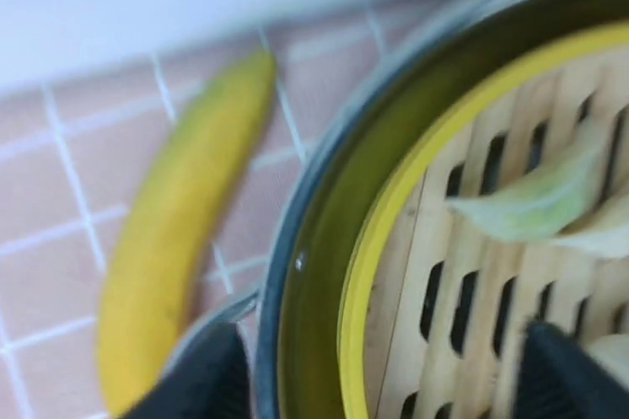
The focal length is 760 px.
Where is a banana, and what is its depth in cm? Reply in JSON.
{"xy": [200, 163], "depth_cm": 28.2}
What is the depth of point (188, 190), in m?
0.282
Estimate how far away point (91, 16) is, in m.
0.252
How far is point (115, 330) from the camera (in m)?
0.283
